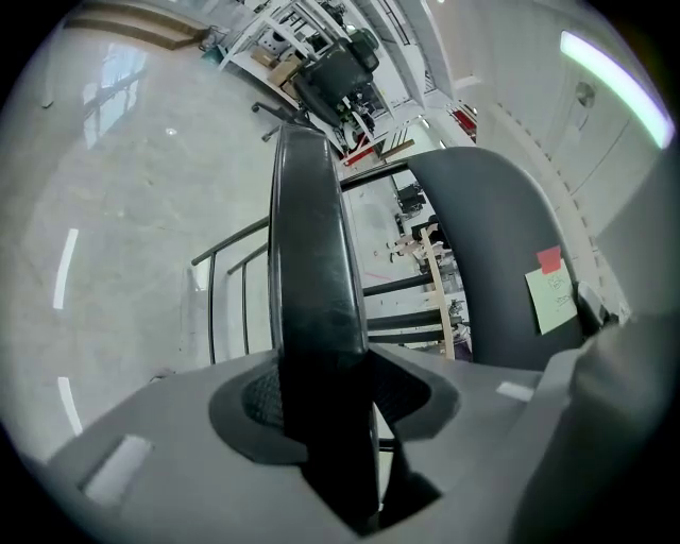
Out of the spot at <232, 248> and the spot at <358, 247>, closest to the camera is the spot at <232, 248>.
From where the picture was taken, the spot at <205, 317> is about 530 millimetres away.
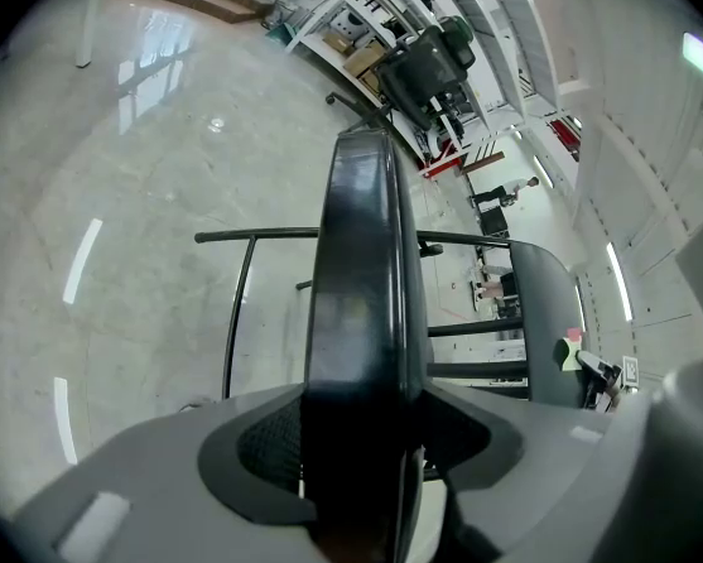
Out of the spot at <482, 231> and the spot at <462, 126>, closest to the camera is the spot at <462, 126>.
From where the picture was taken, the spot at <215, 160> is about 567 millimetres away.
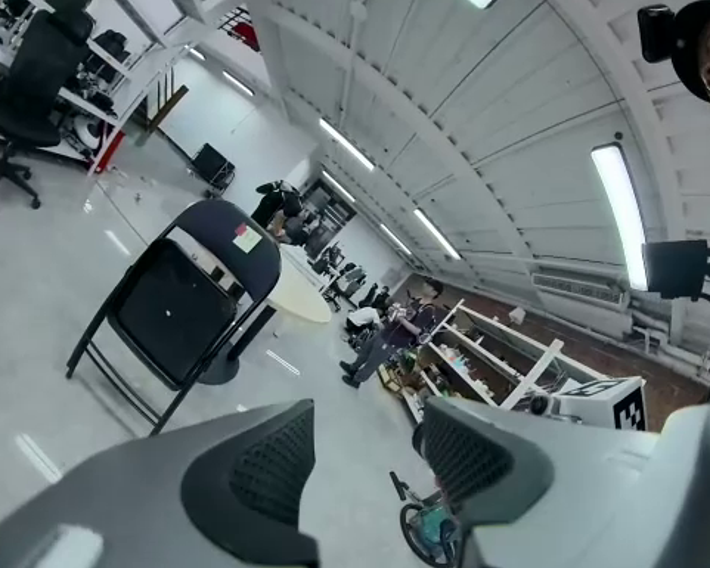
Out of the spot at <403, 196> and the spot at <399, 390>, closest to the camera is the spot at <399, 390>.
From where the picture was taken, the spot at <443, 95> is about 1746 millimetres away.
